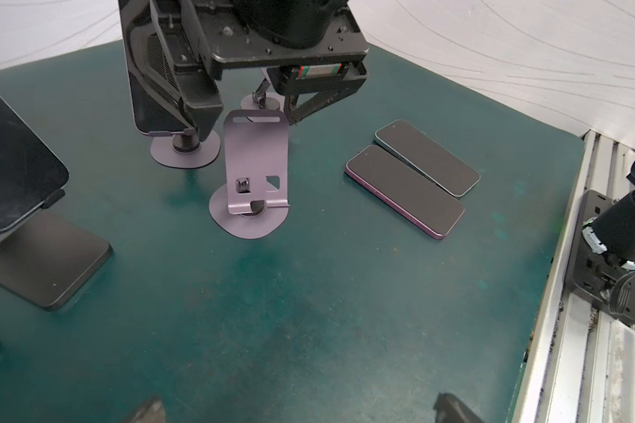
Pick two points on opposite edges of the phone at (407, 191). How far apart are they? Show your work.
Real span: about 14.7 cm
Edge pixels: (357, 154), (453, 225)
Span in pixels = sqrt((453 - 357)^2 + (225 - 154)^2) = 119 px
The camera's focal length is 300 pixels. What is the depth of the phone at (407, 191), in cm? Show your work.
Distance = focal length * real span / span in pixels = 300 * 14.7 / 119 = 37.1 cm
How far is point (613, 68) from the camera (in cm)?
48.6
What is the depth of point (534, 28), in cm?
51.5
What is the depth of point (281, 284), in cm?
28.4
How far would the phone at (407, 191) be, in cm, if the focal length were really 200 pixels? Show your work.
Distance = focal length * real span / span in pixels = 200 * 14.7 / 119 = 24.7 cm
